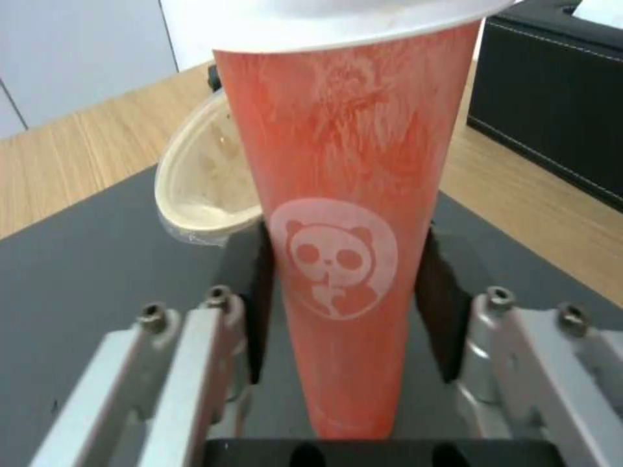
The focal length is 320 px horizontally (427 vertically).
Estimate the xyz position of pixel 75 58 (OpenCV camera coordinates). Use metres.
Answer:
(-0.610, -0.342, 0.809)

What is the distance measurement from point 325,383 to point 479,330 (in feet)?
0.203

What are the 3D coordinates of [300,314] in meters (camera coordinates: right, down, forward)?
(-0.004, 0.021, 0.107)

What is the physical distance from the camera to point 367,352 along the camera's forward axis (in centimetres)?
11.1

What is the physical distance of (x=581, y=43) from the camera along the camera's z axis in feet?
0.872

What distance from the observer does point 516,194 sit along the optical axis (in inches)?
11.61

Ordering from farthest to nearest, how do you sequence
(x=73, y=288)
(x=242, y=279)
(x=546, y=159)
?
1. (x=546, y=159)
2. (x=73, y=288)
3. (x=242, y=279)

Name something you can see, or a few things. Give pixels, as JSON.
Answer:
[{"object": "cup", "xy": [338, 194]}]

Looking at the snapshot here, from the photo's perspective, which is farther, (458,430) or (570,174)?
(570,174)

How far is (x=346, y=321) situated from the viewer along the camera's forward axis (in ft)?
0.325

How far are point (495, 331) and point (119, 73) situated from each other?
1052 mm

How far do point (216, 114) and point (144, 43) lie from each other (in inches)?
30.60

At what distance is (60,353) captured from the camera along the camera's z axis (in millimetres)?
231

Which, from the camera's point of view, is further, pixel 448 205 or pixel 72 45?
pixel 72 45

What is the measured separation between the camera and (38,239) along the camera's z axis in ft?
1.012

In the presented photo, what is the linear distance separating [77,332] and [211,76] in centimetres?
33.5

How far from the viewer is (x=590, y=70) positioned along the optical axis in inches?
10.30

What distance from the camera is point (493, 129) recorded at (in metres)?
0.347
